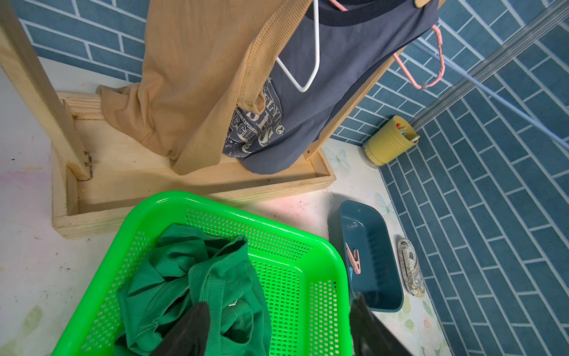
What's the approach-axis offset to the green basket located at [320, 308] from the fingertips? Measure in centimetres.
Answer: Looks like 18.4 cm.
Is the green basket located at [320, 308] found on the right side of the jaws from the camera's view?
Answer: Yes
